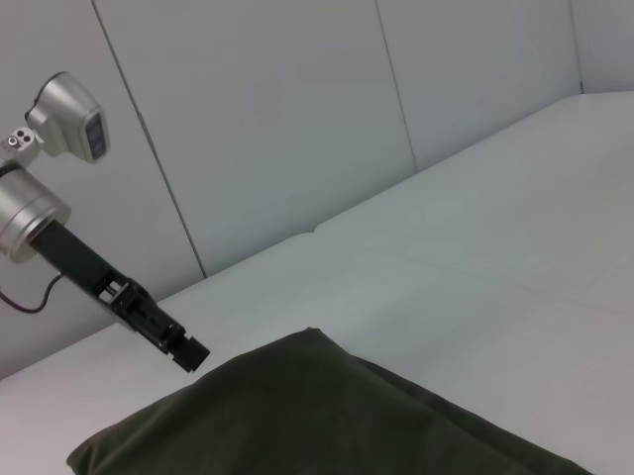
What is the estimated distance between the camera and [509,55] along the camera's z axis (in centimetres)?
102.1

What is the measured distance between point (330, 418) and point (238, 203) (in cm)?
45.3

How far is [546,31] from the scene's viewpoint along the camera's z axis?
41.29 inches

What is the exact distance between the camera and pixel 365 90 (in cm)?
89.9

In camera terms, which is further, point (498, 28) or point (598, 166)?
point (498, 28)

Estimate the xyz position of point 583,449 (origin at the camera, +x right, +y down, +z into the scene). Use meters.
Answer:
(0.146, 0.118, 0.339)

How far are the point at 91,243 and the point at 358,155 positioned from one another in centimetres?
40.0

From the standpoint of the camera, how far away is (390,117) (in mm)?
929

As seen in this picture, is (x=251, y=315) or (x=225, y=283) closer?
(x=251, y=315)

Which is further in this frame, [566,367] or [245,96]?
[245,96]

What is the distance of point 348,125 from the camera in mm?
893

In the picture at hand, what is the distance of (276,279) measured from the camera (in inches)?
28.30

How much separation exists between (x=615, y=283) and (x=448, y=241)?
8.10 inches

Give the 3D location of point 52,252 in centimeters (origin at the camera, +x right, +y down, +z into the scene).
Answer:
(-17.6, 0.8, 39.5)

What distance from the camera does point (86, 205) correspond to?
2.399ft

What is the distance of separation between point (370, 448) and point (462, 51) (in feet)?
2.48

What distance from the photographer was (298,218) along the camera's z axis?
875mm

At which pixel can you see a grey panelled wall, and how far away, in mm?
(298, 120), 852 mm
